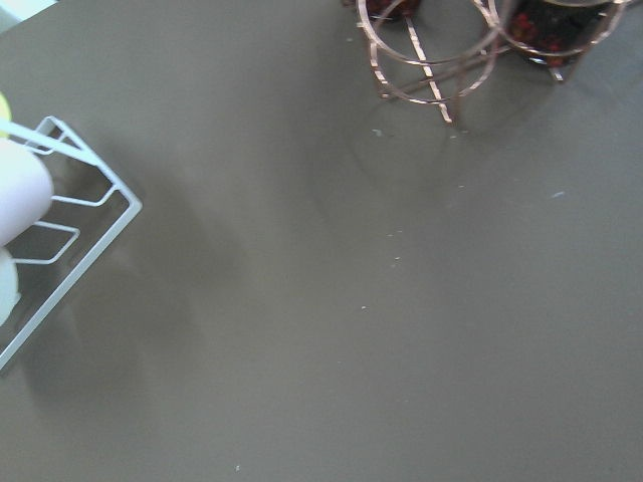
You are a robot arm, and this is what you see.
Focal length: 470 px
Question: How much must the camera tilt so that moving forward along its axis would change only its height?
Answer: ~13 deg

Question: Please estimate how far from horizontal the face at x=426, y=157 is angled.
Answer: ~0 deg

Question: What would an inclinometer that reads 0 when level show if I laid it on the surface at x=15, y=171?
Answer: ~87 deg

